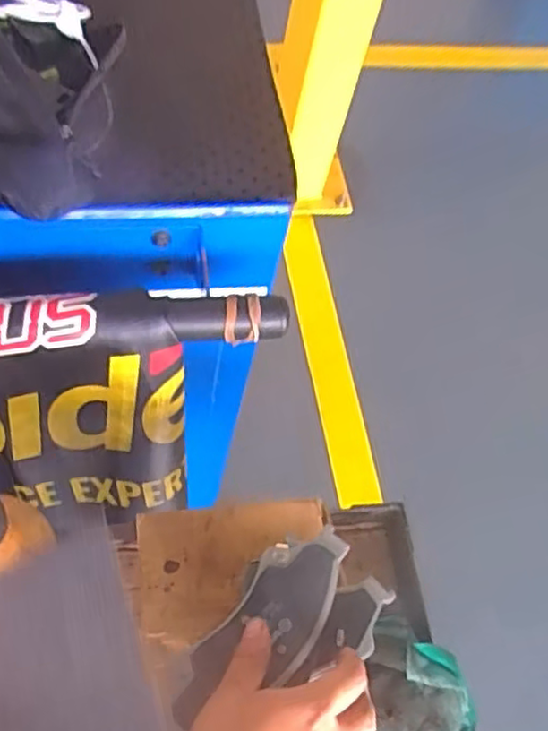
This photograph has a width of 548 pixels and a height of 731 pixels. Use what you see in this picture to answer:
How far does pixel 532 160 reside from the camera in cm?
249.3

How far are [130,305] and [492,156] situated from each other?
217.5cm

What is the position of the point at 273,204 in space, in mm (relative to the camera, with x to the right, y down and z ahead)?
(-5, -128, 603)

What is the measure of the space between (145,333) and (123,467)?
0.156m

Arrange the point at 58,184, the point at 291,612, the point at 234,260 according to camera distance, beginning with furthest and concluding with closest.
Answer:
the point at 234,260 → the point at 58,184 → the point at 291,612

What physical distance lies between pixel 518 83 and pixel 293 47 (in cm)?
74.7

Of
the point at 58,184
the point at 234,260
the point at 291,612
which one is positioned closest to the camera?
the point at 291,612

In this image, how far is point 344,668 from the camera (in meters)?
0.381

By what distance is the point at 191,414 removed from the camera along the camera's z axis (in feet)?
2.760

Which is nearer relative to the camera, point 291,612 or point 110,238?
point 291,612

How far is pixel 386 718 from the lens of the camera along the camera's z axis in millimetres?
505

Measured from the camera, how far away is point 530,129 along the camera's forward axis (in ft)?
8.008

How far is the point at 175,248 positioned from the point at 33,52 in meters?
0.198

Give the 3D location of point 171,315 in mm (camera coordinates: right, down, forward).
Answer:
(-88, -37, 567)

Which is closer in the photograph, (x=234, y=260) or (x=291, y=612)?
(x=291, y=612)

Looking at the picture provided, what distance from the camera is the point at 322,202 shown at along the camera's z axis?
76.09 inches

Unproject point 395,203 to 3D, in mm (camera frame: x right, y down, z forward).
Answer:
(395, -519, 2501)

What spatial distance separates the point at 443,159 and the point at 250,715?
2346 millimetres

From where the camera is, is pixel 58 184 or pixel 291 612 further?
pixel 58 184

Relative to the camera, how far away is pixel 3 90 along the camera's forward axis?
0.550 metres

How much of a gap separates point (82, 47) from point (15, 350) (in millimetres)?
262

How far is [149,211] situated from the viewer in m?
0.583

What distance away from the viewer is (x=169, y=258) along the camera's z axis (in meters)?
0.632
